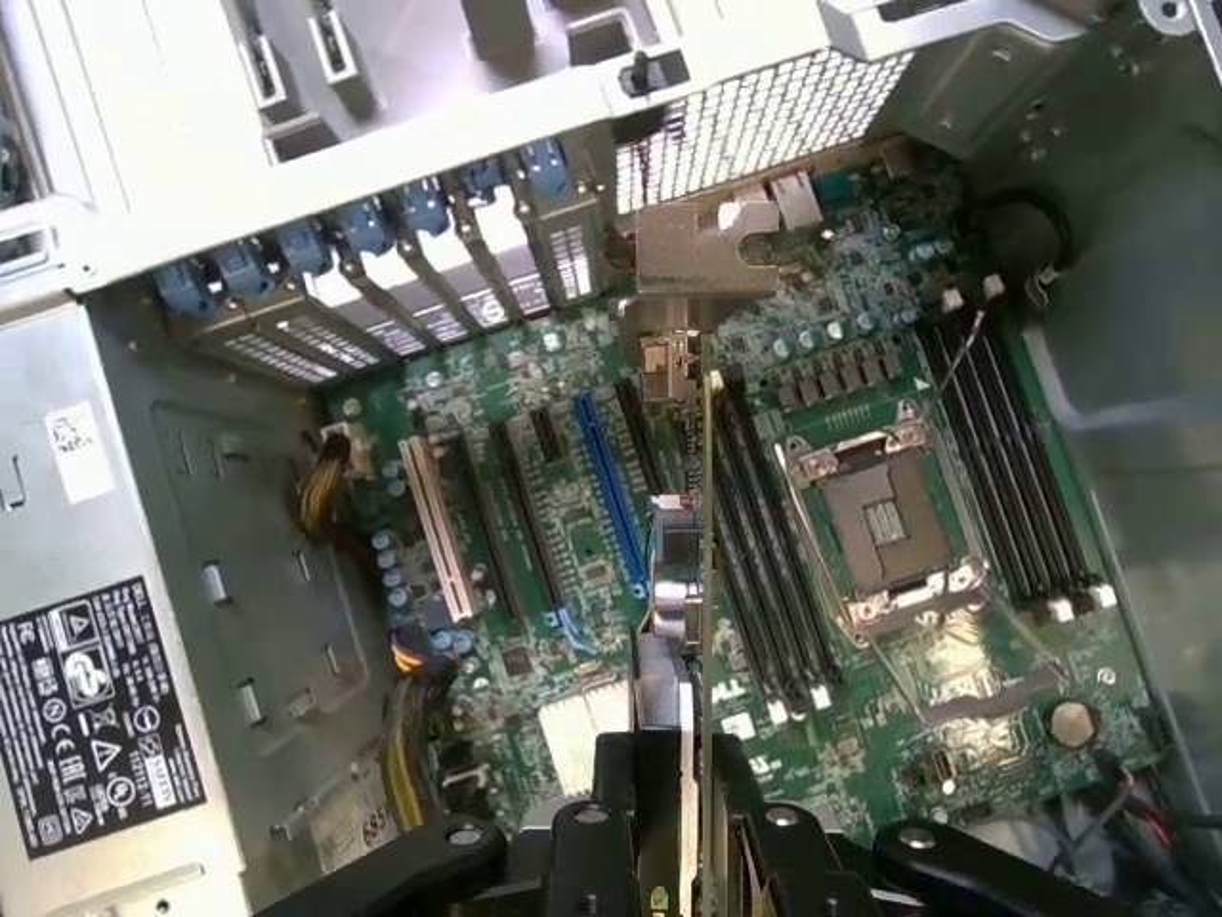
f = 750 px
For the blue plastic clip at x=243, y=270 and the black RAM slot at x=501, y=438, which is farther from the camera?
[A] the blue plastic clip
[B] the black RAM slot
[B]
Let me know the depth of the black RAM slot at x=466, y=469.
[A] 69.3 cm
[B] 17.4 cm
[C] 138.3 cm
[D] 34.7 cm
[D]
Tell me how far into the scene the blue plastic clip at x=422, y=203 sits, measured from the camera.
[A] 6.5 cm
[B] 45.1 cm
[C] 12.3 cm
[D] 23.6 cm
[D]
